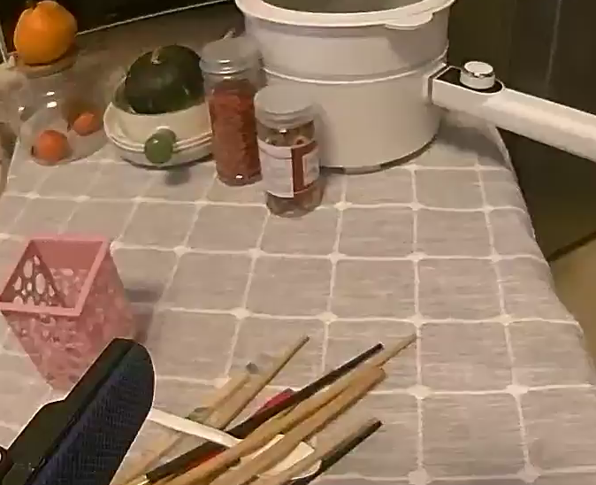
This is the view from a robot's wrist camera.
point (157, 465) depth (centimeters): 34.9
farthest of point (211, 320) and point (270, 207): point (270, 207)
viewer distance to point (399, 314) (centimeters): 43.5
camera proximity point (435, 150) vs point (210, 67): point (210, 67)
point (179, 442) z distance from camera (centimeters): 36.3
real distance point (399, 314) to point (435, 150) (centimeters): 24.3
